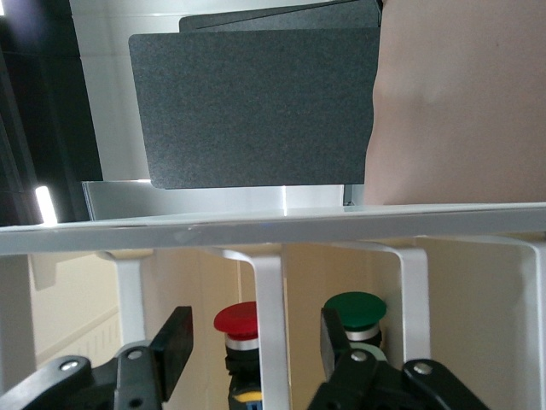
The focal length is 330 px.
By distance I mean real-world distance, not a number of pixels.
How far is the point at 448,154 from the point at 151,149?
8.749 feet

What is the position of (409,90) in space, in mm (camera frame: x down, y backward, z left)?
(-137, -382, -155)

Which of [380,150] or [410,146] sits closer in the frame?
[410,146]

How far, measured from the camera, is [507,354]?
0.185 meters

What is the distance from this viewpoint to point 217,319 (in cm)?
19.6

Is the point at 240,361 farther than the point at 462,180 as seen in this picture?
No

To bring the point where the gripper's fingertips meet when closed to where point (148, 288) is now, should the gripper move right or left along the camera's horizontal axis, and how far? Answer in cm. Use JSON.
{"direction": "left", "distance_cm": 5.1}

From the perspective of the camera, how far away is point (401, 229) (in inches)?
5.73

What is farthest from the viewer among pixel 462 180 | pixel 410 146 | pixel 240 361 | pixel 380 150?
pixel 380 150

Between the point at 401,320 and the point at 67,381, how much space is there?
13.8 centimetres

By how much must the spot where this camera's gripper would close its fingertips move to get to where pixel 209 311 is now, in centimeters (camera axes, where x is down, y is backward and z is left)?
(1.6, -8.7, 4.0)

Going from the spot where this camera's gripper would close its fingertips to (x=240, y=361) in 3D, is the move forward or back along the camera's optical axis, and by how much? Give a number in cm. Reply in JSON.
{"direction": "forward", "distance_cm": 2.4}

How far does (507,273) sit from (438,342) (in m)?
0.062

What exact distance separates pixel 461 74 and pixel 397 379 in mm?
260

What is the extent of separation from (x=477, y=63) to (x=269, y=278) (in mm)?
235

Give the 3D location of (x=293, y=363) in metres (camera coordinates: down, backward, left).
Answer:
(0.109, -0.232, -0.012)

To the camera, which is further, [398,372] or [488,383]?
[488,383]

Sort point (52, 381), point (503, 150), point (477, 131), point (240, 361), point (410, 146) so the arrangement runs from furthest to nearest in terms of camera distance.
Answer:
point (410, 146), point (477, 131), point (503, 150), point (240, 361), point (52, 381)

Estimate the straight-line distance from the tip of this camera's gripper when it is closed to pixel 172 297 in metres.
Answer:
0.054

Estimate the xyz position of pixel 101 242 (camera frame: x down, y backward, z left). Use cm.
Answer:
(1.5, -14.8, 7.8)

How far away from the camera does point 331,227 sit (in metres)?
0.145

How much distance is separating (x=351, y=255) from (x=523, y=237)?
96mm

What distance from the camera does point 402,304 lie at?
0.153 meters

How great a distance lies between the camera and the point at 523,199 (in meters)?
0.204

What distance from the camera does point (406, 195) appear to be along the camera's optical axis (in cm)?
39.6

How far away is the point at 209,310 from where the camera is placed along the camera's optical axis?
0.251 m

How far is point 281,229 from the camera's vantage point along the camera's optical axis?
145 mm
